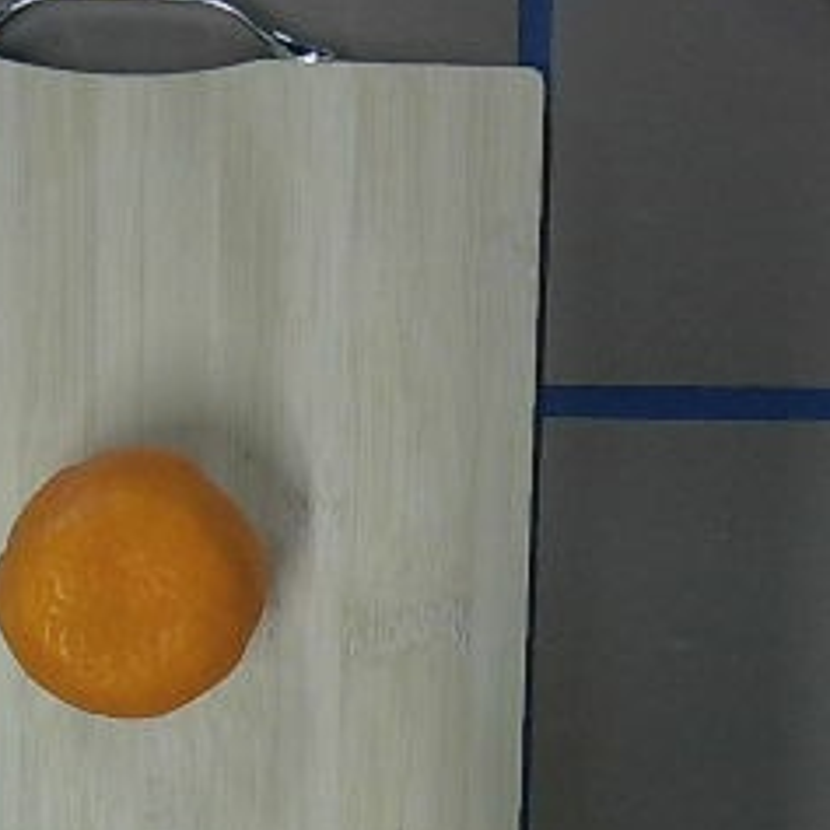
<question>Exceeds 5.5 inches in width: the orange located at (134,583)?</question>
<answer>No</answer>
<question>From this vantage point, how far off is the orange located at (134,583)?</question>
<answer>Roughly 42.0 centimetres from the viewpoint.</answer>
